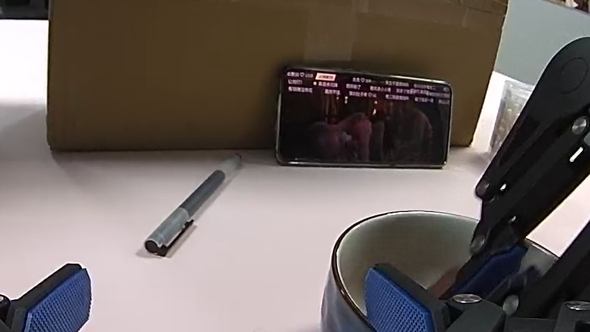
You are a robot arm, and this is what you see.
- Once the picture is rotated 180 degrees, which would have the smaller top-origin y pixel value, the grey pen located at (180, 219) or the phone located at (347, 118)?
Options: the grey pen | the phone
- the grey pen
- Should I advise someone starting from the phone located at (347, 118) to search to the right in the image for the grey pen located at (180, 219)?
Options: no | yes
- no
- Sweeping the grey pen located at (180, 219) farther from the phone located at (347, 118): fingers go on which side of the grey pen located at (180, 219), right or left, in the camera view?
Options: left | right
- right
